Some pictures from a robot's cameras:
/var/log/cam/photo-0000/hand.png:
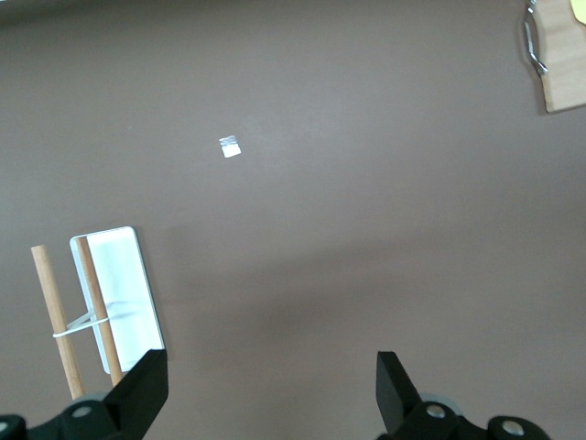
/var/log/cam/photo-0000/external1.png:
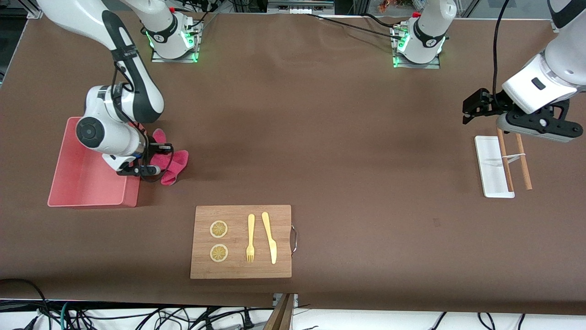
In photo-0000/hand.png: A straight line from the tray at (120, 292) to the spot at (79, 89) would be 33.2 centimeters long.
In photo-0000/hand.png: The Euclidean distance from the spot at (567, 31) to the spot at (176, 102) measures 62.1 centimeters.
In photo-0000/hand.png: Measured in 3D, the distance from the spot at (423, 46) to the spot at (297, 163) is 27.0 centimeters.
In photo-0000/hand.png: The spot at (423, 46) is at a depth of 55.7 centimeters.
